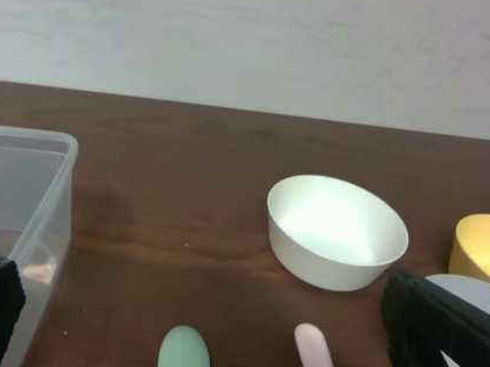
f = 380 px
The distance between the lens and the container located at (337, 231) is 371mm.
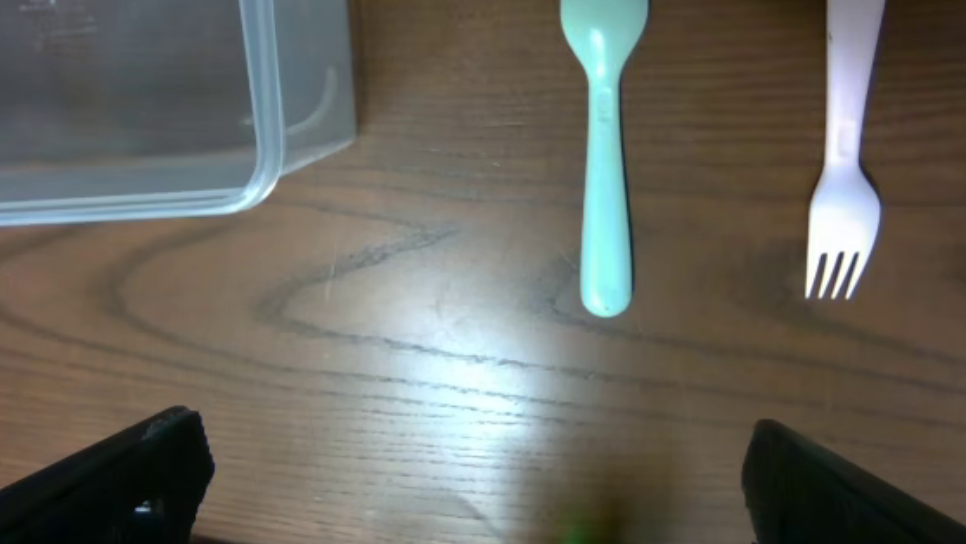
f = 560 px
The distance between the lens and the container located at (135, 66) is 265mm.
